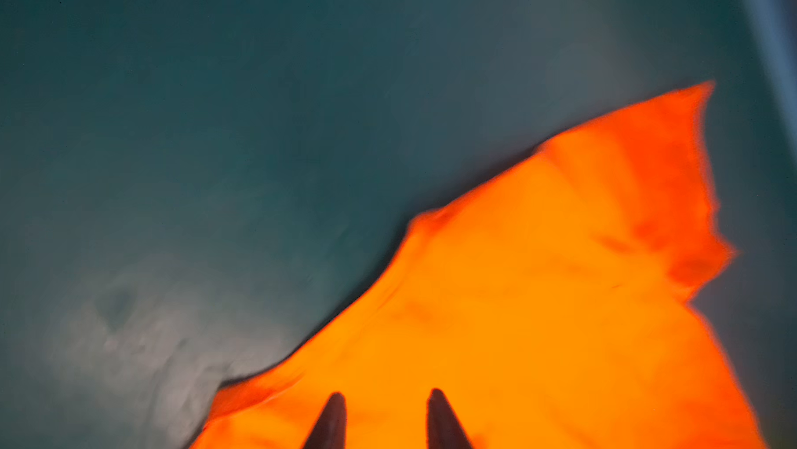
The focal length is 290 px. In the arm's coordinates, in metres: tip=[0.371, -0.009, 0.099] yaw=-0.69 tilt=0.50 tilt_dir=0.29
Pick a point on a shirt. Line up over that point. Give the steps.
Shirt: at (539, 309)
Spot straight below the gripper: (339, 306)
Gap right in the picture ≈ 0.144 m
Gap up in the picture ≈ -0.014 m
Picture right, in the arm's axes = (cos(yaw), sin(yaw)) = (cos(-0.69), sin(-0.69)) = (0.771, -0.637)
Picture up, in the arm's axes = (-sin(yaw), cos(yaw)) = (0.637, 0.771)
Move = gap right · picture right + gap up · picture up = 0.144 · (0.771, -0.637) + (-0.014) · (0.637, 0.771) = (0.102, -0.103) m
Target = tip + move = (0.371, -0.009) + (0.102, -0.103) = (0.473, -0.112) m
Length of the move = √(0.102² + (-0.103)²) = 0.145 m
Lined up already (within 0.02 m)? 0.145 ≥ 0.02, so no
